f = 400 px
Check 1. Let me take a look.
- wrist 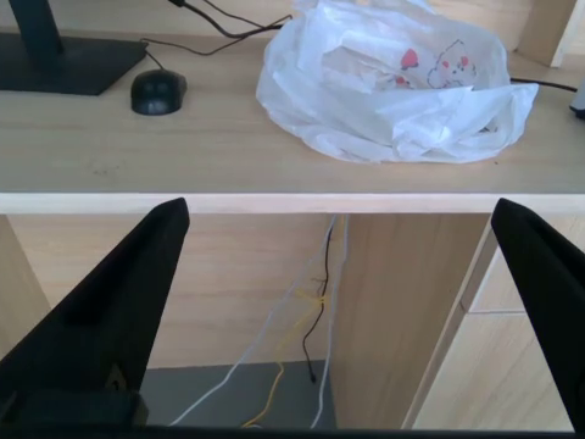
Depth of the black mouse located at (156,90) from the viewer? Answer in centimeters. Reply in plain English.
It's roughly 42.2 centimetres from the lens.
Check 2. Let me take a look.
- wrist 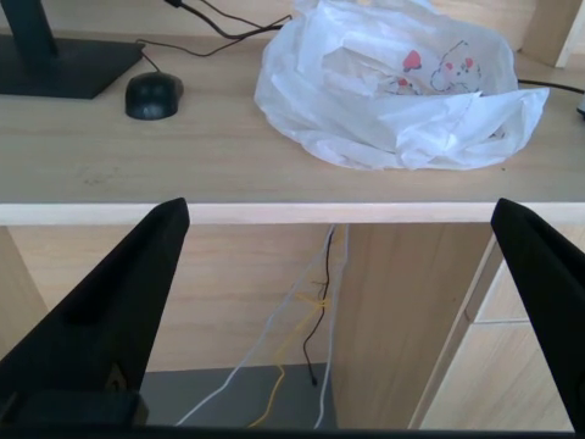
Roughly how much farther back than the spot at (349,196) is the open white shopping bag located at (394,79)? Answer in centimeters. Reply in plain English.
I'd say 21.6 centimetres.
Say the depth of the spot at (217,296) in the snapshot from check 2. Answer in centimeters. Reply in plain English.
Around 101.6 centimetres.
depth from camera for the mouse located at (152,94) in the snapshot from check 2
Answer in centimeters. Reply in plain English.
The mouse located at (152,94) in the snapshot from check 2 sits about 40.9 centimetres away.
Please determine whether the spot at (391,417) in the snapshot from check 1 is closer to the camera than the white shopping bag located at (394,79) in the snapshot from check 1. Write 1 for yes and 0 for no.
0
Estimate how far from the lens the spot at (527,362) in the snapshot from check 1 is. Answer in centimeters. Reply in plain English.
It's about 46.4 centimetres away.
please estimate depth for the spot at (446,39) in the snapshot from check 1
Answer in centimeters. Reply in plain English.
48.3 centimetres, roughly.
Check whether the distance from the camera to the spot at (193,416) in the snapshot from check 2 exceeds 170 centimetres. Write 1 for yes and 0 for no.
0
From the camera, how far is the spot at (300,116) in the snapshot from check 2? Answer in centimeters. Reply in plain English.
The depth is 35.7 centimetres.
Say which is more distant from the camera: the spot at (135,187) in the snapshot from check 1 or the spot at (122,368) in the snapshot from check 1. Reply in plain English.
I think the spot at (135,187) in the snapshot from check 1.
